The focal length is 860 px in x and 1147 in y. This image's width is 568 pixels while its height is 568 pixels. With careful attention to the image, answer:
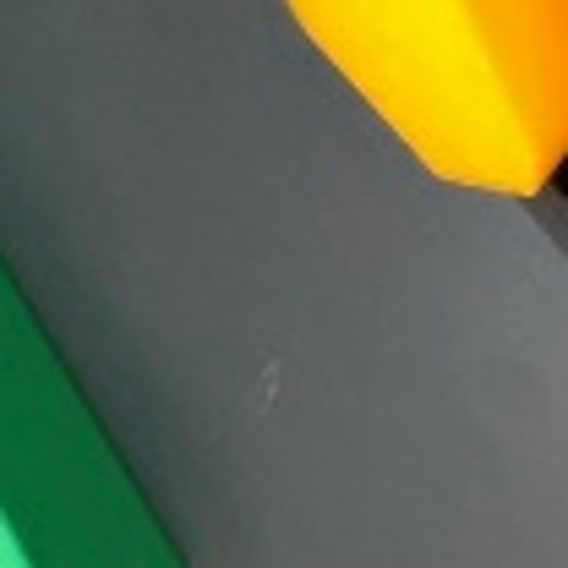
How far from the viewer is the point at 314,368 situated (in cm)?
26.0

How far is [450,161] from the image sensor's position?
0.475 feet

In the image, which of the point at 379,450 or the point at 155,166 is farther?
the point at 155,166

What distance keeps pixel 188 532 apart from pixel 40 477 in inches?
1.97

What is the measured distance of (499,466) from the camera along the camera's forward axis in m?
0.22

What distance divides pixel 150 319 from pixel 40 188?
6.8 centimetres

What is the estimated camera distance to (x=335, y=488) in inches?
10.13

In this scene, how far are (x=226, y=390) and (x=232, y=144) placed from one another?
60 millimetres

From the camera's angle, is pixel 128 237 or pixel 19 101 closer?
pixel 128 237

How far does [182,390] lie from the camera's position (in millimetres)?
296

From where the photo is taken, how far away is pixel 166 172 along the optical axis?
0.29m

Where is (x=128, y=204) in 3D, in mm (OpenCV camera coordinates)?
(-54, -21, 307)

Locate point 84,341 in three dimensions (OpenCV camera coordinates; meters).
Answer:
(-0.073, 0.015, 0.326)

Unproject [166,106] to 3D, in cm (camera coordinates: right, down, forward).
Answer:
(-3.9, -4.5, 29.3)

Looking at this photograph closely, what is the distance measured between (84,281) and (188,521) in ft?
0.26

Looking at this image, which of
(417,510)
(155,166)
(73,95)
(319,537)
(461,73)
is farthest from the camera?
(73,95)

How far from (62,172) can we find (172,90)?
62 mm

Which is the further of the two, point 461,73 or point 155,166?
point 155,166

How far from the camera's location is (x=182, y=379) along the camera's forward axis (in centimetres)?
29.5

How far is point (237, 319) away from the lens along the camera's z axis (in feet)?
0.91

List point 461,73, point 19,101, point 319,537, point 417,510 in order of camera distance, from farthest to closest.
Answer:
1. point 19,101
2. point 319,537
3. point 417,510
4. point 461,73

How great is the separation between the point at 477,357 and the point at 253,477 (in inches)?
3.39

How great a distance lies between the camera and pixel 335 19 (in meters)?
0.15
